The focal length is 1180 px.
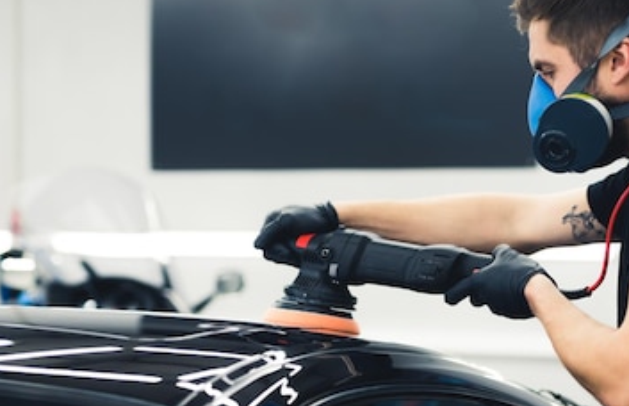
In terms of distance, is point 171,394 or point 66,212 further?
point 66,212

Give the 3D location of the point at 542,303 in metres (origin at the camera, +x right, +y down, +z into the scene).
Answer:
(0.32, 0.14, 1.65)

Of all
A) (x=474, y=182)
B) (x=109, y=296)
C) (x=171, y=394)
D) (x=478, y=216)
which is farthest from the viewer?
(x=474, y=182)

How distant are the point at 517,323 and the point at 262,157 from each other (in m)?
1.79

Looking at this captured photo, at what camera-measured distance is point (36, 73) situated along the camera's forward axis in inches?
293

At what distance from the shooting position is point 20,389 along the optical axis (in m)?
1.46

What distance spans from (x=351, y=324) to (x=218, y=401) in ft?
1.87

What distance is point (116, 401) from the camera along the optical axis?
1414mm

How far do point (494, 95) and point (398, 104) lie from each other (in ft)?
1.78

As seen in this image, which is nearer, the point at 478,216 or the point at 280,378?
the point at 280,378

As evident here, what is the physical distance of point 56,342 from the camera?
5.36ft

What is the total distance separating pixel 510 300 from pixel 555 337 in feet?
0.34

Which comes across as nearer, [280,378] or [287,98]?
[280,378]

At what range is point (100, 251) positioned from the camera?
434 cm

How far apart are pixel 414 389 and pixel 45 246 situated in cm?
296

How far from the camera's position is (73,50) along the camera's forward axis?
7302 mm

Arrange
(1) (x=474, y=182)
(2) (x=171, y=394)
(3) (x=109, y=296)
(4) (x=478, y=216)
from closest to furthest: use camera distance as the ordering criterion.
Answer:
(2) (x=171, y=394), (4) (x=478, y=216), (3) (x=109, y=296), (1) (x=474, y=182)

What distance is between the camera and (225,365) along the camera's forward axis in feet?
5.03

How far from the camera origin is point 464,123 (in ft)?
21.0

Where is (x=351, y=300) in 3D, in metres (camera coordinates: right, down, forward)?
(0.06, 0.16, 2.00)

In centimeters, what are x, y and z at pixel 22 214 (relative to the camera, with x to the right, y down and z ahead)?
(-112, 5, 458)

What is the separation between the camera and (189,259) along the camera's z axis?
6.91 m

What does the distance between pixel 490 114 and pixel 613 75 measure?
15.1 ft
